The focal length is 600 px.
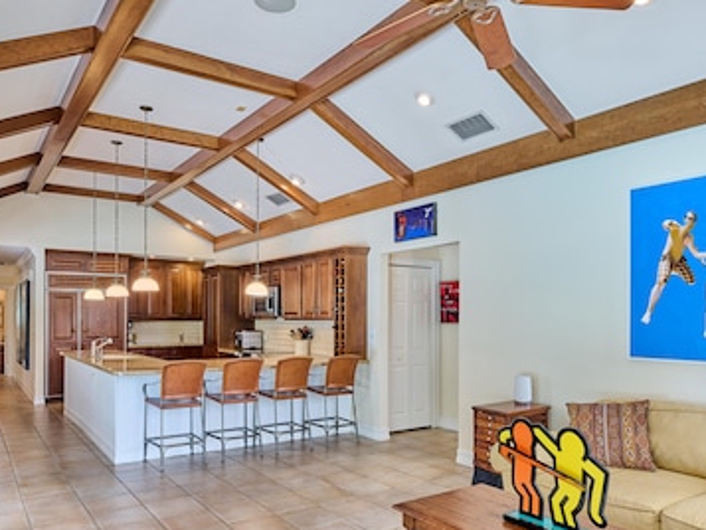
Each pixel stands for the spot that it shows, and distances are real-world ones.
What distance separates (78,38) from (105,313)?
717 centimetres

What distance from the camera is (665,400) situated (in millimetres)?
4026

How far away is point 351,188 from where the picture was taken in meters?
7.39

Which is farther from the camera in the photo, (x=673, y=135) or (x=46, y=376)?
(x=46, y=376)

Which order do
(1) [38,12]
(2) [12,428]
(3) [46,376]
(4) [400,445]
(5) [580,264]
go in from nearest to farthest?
(1) [38,12] → (5) [580,264] → (4) [400,445] → (2) [12,428] → (3) [46,376]

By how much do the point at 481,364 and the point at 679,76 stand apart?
2.91m

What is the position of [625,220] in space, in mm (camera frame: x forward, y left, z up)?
(4393, -2044, 324)

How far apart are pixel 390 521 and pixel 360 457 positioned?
1888 millimetres

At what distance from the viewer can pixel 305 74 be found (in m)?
5.41

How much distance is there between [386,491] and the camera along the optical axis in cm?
488

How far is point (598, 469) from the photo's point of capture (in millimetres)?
2250

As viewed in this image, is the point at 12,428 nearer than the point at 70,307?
Yes

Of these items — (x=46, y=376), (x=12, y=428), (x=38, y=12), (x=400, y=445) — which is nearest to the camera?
(x=38, y=12)

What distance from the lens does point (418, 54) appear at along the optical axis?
4.74m

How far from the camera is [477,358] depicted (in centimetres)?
564

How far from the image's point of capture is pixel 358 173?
7.00 metres

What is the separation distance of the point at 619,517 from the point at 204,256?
9518mm

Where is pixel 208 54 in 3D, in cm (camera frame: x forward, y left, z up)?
(503, 116, 170)

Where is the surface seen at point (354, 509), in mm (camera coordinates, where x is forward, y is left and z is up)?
(4437, -22, -1854)

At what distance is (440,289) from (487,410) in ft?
9.74

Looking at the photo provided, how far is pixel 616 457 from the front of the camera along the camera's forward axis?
3.70m

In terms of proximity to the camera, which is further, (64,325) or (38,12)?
(64,325)

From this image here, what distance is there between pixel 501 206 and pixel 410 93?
1.30 m
